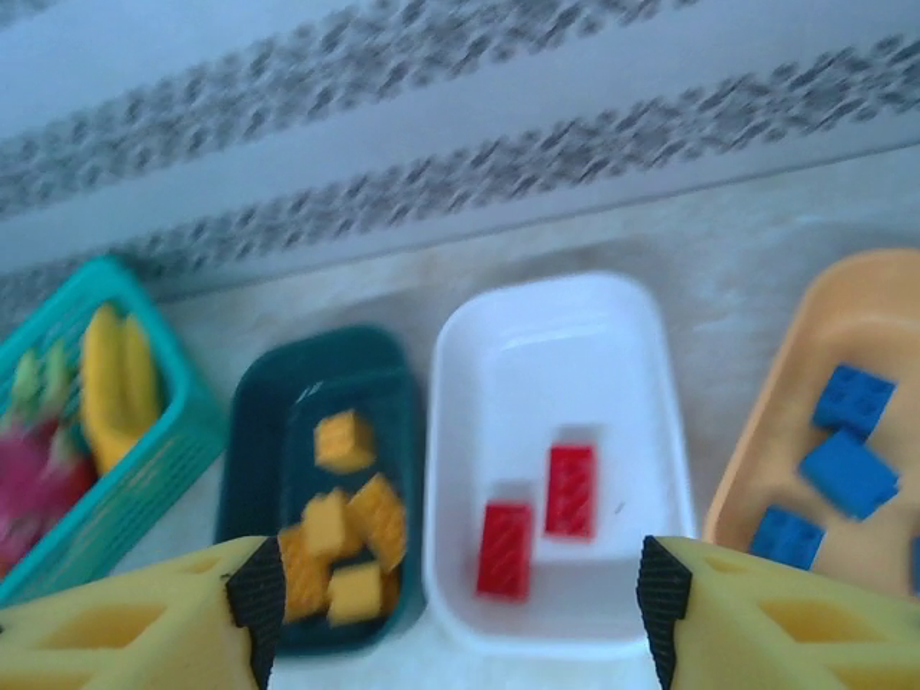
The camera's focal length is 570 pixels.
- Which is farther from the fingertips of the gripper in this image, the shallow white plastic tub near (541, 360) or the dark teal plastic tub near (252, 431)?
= dark teal plastic tub
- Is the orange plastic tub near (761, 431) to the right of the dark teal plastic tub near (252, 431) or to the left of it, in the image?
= right
